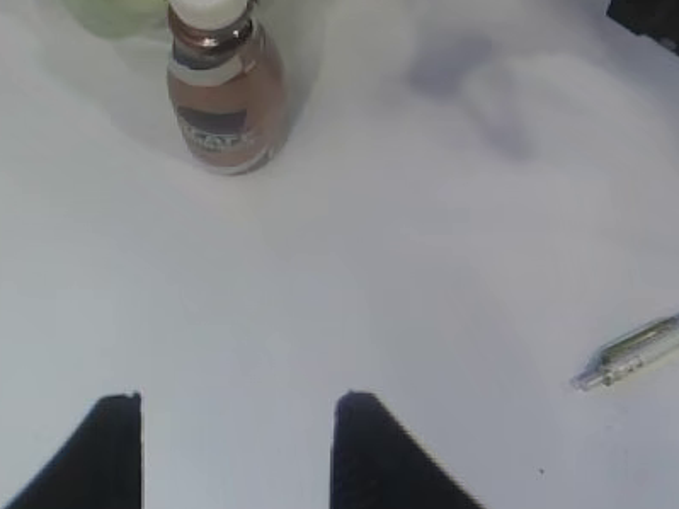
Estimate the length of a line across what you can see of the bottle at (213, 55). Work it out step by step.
True size ~ 4.9 cm
Edge pixels: (171, 60), (276, 50)
Apparent size = sqrt((276 - 171)**2 + (60 - 50)**2) = 105 px
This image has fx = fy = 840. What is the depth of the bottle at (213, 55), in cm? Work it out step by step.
Distance from the camera = focal length * true size / apparent size = 840 * 4.9 / 105 = 39.2 cm
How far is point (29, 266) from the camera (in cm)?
46.4
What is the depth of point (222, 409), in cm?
43.5
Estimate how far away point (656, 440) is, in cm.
41.2
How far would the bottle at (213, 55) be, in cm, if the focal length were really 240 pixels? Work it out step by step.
Distance from the camera = focal length * true size / apparent size = 240 * 4.9 / 105 = 11.2 cm
